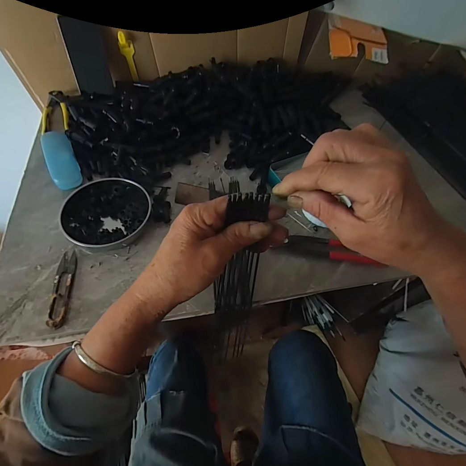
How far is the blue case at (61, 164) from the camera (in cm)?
52.6
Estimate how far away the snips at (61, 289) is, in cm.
39.1
